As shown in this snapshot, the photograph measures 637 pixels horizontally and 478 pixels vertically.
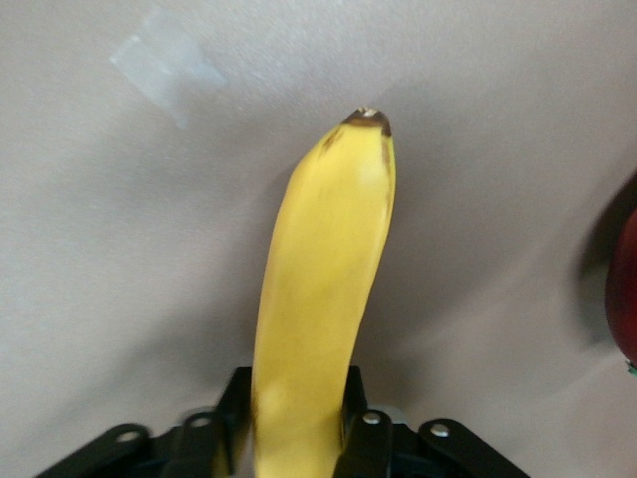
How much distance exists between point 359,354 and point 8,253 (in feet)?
0.451

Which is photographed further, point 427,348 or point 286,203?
point 427,348

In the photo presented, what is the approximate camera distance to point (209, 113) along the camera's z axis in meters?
0.128

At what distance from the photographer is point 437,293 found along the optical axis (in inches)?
6.28

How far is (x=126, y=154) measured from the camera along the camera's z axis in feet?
0.424

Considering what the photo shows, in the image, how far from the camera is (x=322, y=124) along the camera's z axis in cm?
13.3

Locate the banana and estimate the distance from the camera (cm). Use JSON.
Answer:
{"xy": [323, 280], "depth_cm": 10.7}

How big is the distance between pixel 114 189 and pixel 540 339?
18.5cm

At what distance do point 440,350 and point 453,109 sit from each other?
0.100m

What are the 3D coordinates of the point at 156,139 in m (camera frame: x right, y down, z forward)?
(-0.055, -0.035, 0.129)

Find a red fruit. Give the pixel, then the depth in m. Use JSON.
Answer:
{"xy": [622, 289], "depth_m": 0.137}

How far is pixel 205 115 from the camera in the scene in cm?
12.8

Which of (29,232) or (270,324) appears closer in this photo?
(270,324)

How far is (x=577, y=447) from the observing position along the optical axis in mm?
197

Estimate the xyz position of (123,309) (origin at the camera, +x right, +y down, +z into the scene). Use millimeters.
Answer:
(-76, 25, 147)

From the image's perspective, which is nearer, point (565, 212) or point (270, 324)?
point (270, 324)

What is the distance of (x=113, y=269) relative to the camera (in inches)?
5.56

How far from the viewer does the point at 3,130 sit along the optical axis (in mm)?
123

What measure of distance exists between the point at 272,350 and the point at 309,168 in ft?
0.175
